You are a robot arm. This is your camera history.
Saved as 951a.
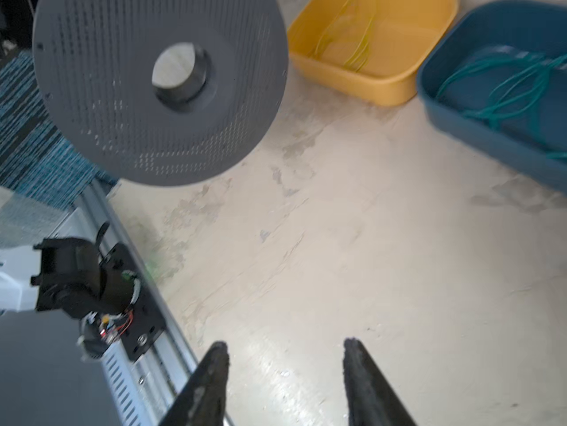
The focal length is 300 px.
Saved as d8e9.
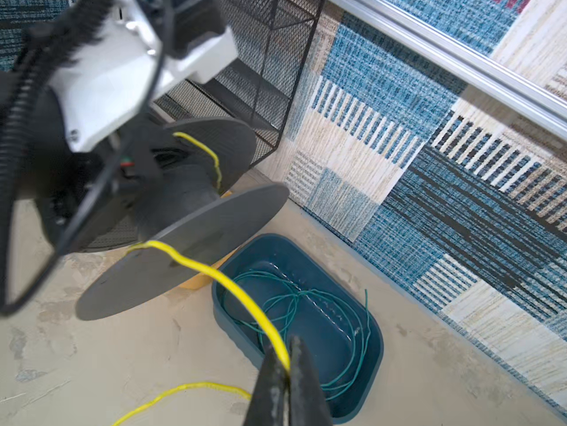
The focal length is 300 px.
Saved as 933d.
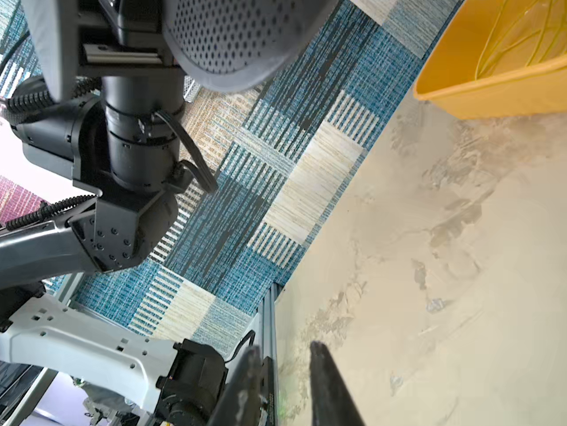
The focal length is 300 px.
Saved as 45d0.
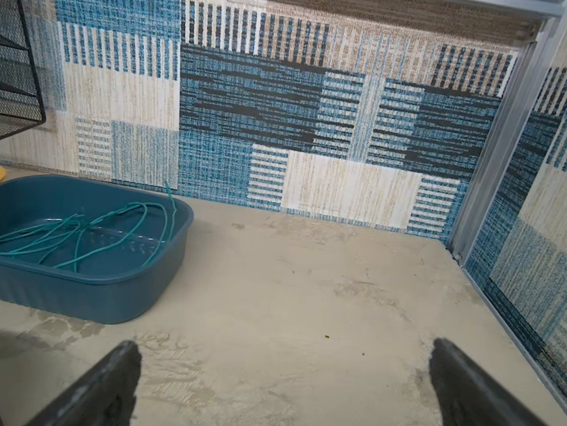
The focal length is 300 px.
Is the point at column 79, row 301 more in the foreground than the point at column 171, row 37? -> yes
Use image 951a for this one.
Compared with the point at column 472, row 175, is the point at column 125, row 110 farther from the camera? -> no
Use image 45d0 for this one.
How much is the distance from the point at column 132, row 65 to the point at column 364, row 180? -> 464 mm
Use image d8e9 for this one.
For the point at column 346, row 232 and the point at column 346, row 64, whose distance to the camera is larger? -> the point at column 346, row 232
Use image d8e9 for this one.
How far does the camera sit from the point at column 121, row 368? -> 384 mm
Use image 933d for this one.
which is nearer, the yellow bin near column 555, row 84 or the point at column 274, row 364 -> the yellow bin near column 555, row 84
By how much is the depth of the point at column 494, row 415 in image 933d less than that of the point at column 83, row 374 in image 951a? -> 307 mm
